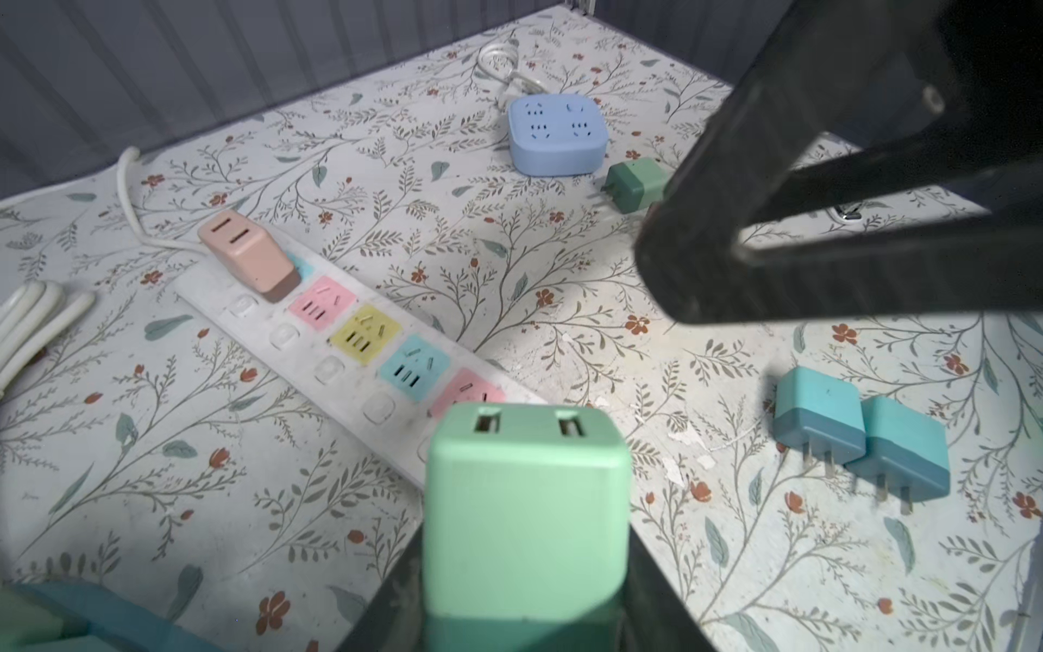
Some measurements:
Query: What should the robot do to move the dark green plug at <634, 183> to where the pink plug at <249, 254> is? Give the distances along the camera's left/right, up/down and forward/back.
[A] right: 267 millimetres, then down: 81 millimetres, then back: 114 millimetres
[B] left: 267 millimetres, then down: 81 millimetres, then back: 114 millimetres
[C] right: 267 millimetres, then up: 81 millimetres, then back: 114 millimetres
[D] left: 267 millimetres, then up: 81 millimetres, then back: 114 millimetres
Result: [B] left: 267 millimetres, then down: 81 millimetres, then back: 114 millimetres
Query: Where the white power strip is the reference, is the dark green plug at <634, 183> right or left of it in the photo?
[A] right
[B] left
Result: [A] right
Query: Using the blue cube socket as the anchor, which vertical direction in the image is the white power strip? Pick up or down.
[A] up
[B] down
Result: [B] down
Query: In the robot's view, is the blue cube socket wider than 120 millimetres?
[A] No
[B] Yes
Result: [A] No
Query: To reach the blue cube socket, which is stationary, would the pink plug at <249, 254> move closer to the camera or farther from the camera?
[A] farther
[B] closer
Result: [A] farther
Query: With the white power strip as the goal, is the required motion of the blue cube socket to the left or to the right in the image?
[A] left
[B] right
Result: [A] left
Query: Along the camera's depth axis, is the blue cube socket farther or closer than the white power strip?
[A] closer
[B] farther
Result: [B] farther
